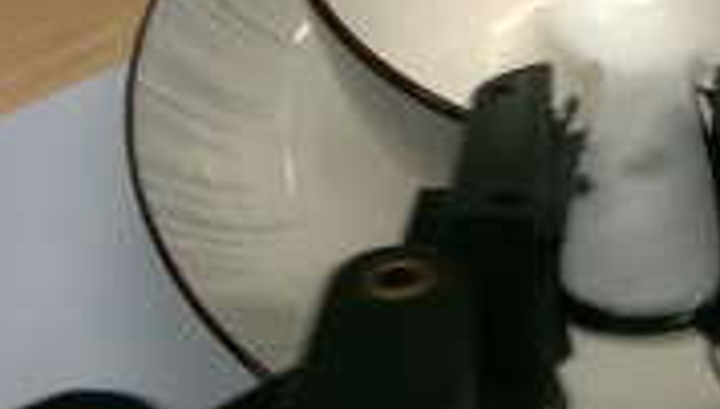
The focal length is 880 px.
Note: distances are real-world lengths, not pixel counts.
Straight-line distance, pixel [455, 305] to pixel [499, 228]: 1 centimeter.
The 3D distance between pixel [329, 180] and pixel [175, 325] comes to 4 centimeters.
The depth of pixel [175, 325] is 18 centimeters.
Pixel [475, 22] has a depth from the camera of 18 centimeters.
